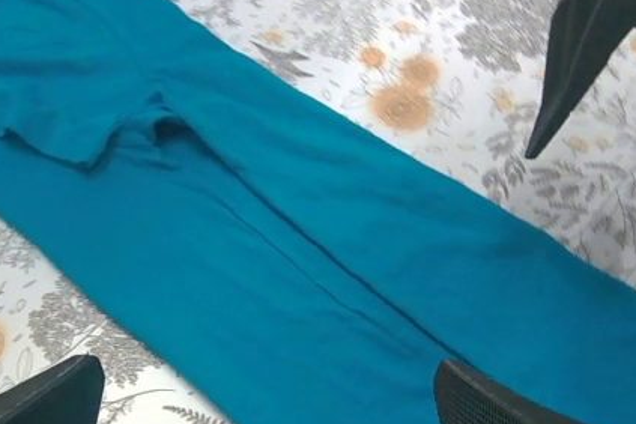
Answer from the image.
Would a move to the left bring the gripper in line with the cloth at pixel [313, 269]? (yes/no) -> No.
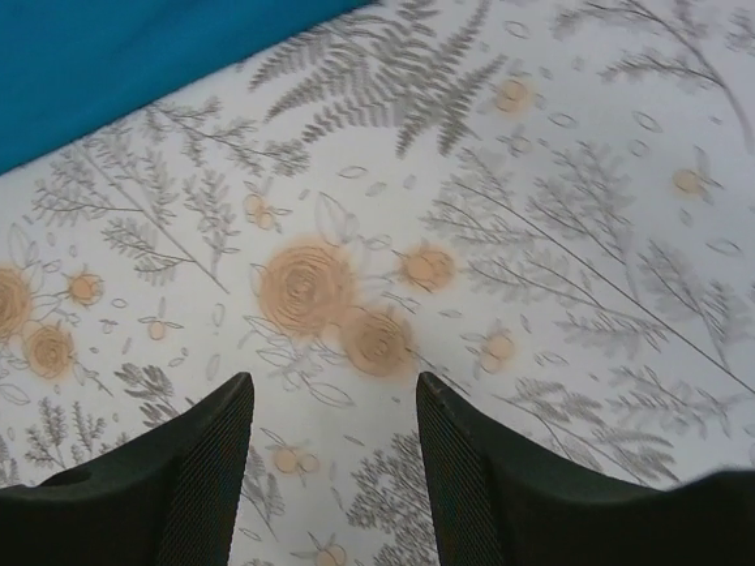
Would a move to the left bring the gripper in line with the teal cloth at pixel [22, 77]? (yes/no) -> Yes.
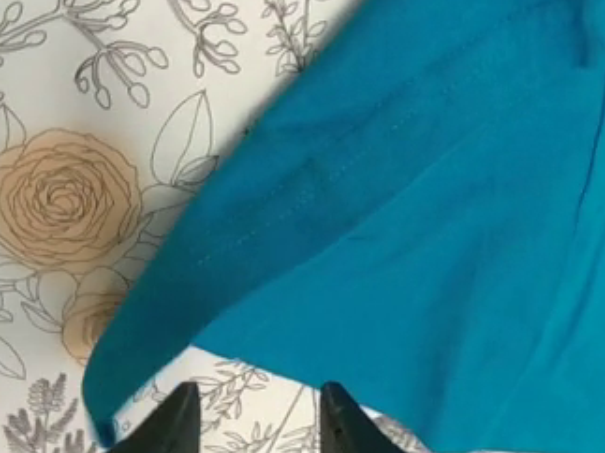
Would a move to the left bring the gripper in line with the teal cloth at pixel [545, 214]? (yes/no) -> No.
